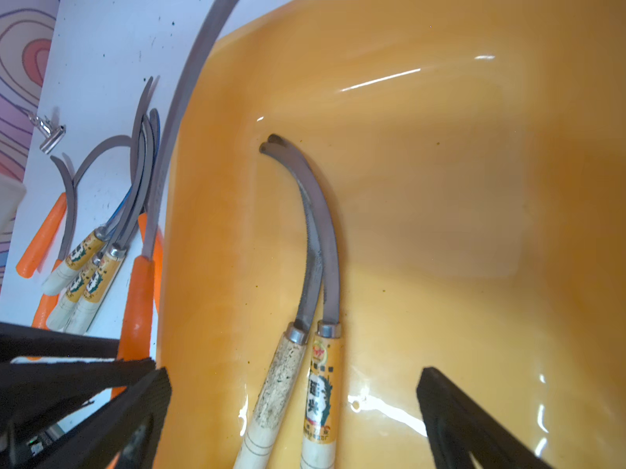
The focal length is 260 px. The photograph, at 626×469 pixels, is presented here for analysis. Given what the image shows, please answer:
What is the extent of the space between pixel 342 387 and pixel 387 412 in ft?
0.108

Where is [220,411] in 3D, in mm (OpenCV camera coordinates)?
(-74, 131, 204)

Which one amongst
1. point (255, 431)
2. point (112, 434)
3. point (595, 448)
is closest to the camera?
point (112, 434)

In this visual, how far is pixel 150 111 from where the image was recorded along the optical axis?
0.321 metres

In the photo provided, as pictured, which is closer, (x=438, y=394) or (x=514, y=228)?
(x=438, y=394)

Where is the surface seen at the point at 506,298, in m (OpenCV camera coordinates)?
(0.114, 0.035, 0.163)

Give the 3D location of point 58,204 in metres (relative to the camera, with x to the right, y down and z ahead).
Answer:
(-0.395, -0.043, 0.382)

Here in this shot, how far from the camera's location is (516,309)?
161 millimetres

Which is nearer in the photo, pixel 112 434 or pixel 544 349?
pixel 112 434

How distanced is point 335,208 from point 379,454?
0.536 feet

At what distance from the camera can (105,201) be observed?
13.56 inches

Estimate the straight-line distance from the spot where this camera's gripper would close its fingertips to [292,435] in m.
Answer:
0.147

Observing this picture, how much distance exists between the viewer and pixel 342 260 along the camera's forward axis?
0.651 feet

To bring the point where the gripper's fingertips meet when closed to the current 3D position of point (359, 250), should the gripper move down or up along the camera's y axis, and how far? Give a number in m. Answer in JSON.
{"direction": "up", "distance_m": 0.040}

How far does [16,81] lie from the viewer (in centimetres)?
45.9

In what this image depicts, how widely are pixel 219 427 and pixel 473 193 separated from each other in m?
0.242

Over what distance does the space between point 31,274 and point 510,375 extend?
2.015 feet

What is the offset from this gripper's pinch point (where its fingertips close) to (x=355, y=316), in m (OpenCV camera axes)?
(0.035, 0.005, 0.099)

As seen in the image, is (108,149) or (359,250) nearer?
(359,250)

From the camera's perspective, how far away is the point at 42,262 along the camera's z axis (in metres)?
0.395

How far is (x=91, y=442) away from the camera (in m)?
0.060

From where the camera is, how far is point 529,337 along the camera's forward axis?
0.518ft

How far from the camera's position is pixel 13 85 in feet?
1.495

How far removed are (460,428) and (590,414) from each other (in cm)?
13.1

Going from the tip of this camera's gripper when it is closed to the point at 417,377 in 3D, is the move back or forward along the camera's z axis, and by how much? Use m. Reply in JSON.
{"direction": "forward", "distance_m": 0.082}

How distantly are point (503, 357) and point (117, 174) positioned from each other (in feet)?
1.443

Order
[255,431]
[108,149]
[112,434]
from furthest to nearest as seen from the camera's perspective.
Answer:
[108,149], [255,431], [112,434]
